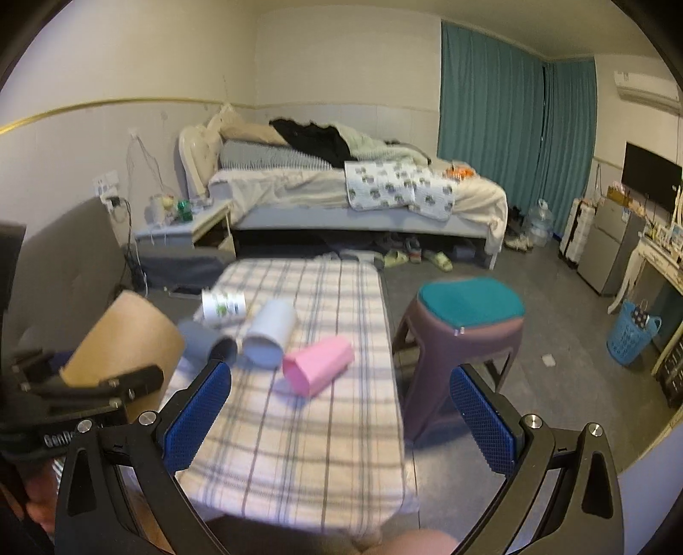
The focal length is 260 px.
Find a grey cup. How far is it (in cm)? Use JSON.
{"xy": [209, 341], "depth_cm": 34.6}
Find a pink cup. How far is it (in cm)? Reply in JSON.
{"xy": [318, 364], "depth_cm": 34.1}
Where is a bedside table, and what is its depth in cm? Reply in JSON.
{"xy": [184, 230], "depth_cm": 102.4}
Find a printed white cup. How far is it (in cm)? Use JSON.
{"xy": [224, 304], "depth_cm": 44.8}
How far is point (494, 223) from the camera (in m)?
1.479
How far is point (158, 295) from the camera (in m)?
0.871
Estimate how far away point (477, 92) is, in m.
2.168
